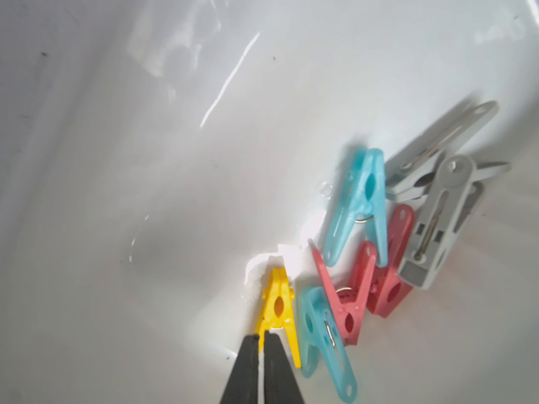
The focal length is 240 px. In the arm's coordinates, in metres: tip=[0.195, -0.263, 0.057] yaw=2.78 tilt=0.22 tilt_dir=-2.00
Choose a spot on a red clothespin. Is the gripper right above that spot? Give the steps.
Red clothespin: at (391, 289)
Spot straight below the gripper: (242, 272)
Gap right in the picture ≈ 0.082 m
Gap up in the picture ≈ -0.008 m
Picture right, in the arm's axes = (cos(yaw), sin(yaw)) = (cos(2.78), sin(2.78)) = (-0.935, 0.354)
Picture up, in the arm's axes = (-sin(yaw), cos(yaw)) = (-0.354, -0.935)
Move = gap right · picture right + gap up · picture up = 0.082 · (-0.935, 0.354) + (-0.008) · (-0.354, -0.935) = (-0.074, 0.037) m
New position = tip + move = (0.195, -0.263) + (-0.074, 0.037) = (0.121, -0.226) m
Distance to move = √((-0.074)² + 0.037²) = 0.083 m
Lined up (within 0.02 m)? 0.083 ≥ 0.02, so no
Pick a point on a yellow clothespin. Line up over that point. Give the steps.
Yellow clothespin: at (277, 295)
Spot straight below the gripper: (242, 272)
Gap right in the picture ≈ 0.018 m
Gap up in the picture ≈ -0.009 m
Picture right, in the arm's axes = (cos(yaw), sin(yaw)) = (cos(2.78), sin(2.78)) = (-0.935, 0.354)
Picture up, in the arm's axes = (-sin(yaw), cos(yaw)) = (-0.354, -0.935)
Move = gap right · picture right + gap up · picture up = 0.018 · (-0.935, 0.354) + (-0.009) · (-0.354, -0.935) = (-0.014, 0.015) m
New position = tip + move = (0.195, -0.263) + (-0.014, 0.015) = (0.181, -0.248) m
Distance to move = √((-0.014)² + 0.015²) = 0.021 m
Lined up already (within 0.02 m)? 0.021 ≥ 0.02, so no
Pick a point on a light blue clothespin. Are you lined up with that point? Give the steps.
Light blue clothespin: at (319, 336)
Spot straight below the gripper: (242, 272)
Gap right in the picture ≈ 0.040 m
Gap up in the picture ≈ -0.028 m
Picture right, in the arm's axes = (cos(yaw), sin(yaw)) = (cos(2.78), sin(2.78)) = (-0.935, 0.354)
Picture up, in the arm's axes = (-sin(yaw), cos(yaw)) = (-0.354, -0.935)
Move = gap right · picture right + gap up · picture up = 0.040 · (-0.935, 0.354) + (-0.028) · (-0.354, -0.935) = (-0.027, 0.040) m
New position = tip + move = (0.195, -0.263) + (-0.027, 0.040) = (0.168, -0.223) m
Distance to move = √((-0.027)² + 0.040²) = 0.048 m
Lined up (within 0.02 m)? 0.048 ≥ 0.02, so no
